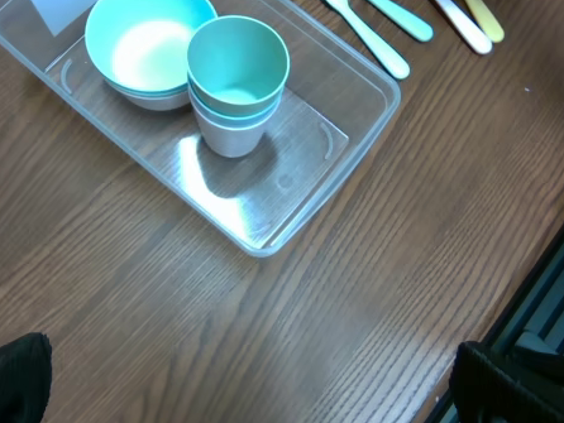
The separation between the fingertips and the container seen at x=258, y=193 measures 31.4 cm.
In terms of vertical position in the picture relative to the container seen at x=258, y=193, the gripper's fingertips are further down.
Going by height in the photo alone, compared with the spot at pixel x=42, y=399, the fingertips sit higher.
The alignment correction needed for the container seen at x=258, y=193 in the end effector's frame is 0.6 cm right and 9.2 cm down.
